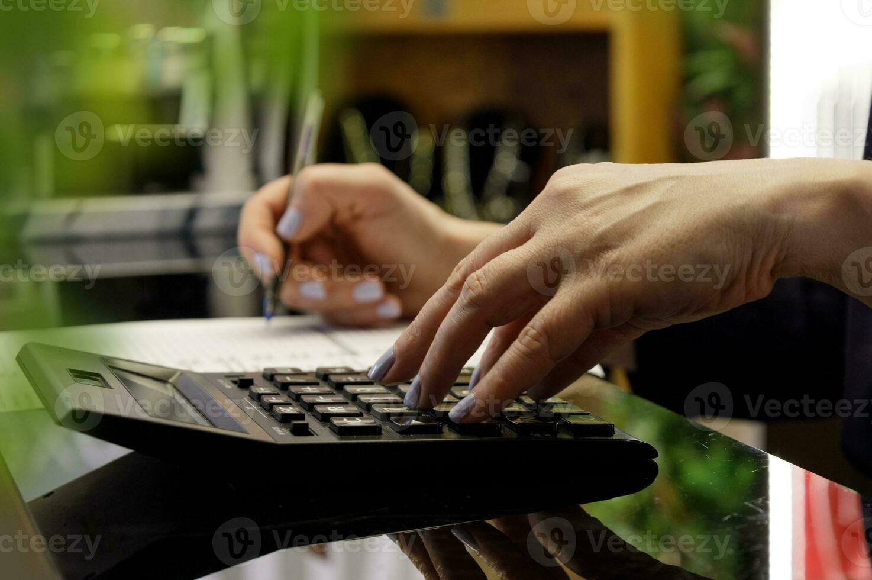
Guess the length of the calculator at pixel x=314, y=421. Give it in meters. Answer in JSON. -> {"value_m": 0.184}
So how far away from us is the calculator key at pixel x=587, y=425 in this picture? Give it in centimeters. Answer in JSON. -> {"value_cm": 41.7}
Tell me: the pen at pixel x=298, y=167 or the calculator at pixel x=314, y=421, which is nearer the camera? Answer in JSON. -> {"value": "calculator"}
